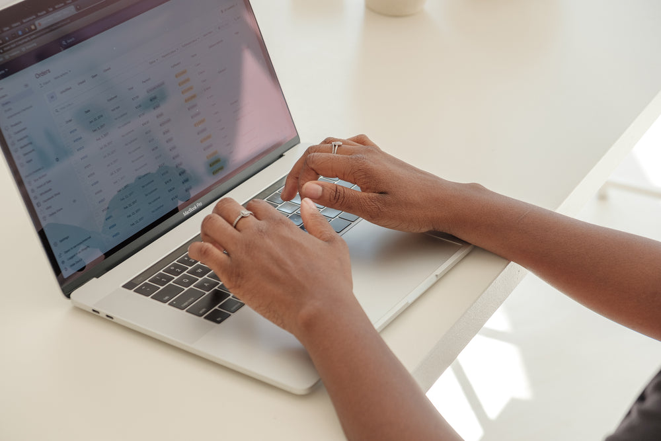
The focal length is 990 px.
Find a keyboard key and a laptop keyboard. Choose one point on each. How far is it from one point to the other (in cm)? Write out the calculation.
Keyboard key: pixel (207, 303), depth ≈ 84.6 cm
Laptop keyboard: pixel (201, 280), depth ≈ 86.8 cm
Gap in the image plane ≈ 1.9 cm
Depth gap = 86.8 − 84.6 = 2.2 cm
Distance = √(gap in the image plane² + depth gap²) = √(1.9² + 2.2²) = 2.9 cm
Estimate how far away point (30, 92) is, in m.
0.84
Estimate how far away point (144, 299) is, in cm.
85.9
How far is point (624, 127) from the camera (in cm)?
114.2
